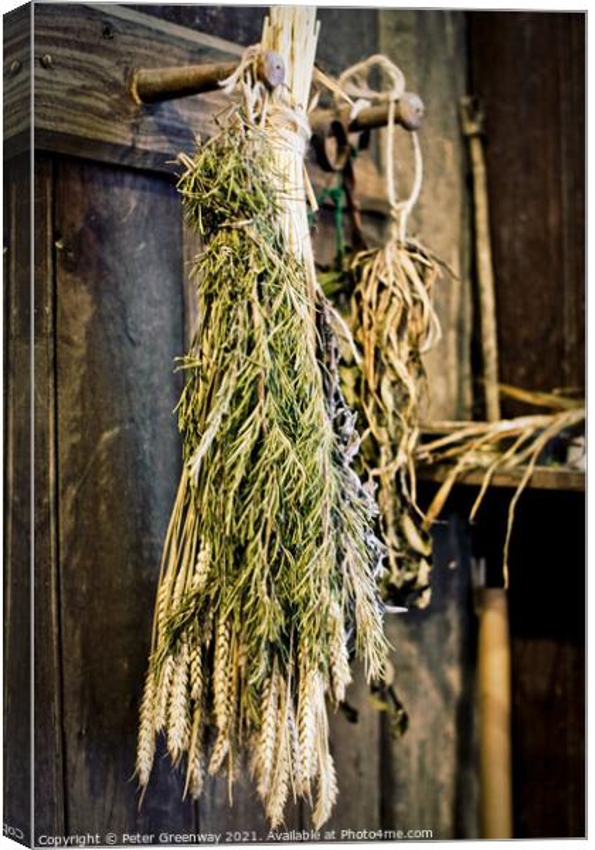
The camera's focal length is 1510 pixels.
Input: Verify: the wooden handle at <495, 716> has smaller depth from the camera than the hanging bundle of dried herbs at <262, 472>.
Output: no
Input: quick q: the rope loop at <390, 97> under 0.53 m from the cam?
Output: no
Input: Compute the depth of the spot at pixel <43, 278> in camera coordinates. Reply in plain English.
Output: Estimated at 1.111 m.
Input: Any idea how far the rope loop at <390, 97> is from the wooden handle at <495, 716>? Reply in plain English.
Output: It comes to 0.577 m.
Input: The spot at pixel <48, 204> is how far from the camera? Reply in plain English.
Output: It's about 1.114 m away.
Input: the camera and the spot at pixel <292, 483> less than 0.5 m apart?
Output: no
